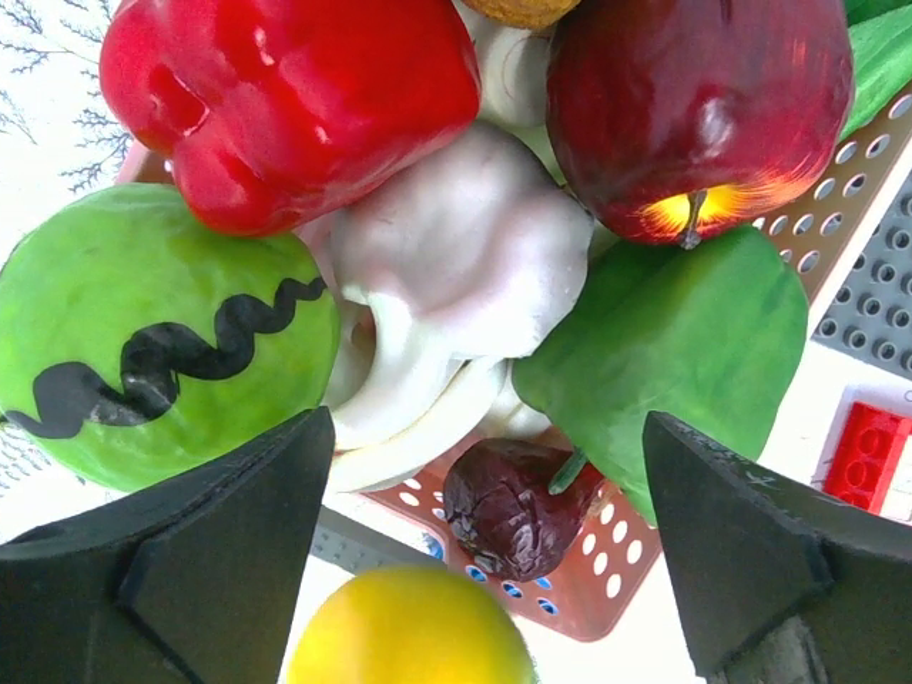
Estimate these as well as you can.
Operator: Which image half, right or left, should the arm drop a lid in so it is on the other side from the green fruit at 161,324?
Robot: right
Operator: If the green fruit at 161,324 were pushed directly toward the centre of the photo, which way would it move in the image, left or right?
Robot: right
Operator: Imagine wiping the image blank with a sideways stroke beginning at the right border. Does the red pepper at 292,96 vanish ahead of the centre point?
Robot: no
